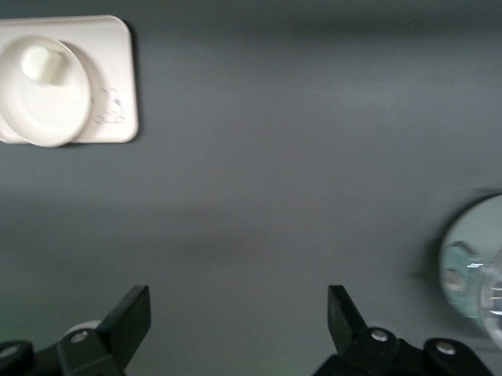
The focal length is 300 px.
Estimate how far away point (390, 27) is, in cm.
49.4
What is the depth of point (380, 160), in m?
0.537
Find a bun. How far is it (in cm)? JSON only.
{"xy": [36, 62], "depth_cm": 53.3}
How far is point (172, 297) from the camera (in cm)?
63.6
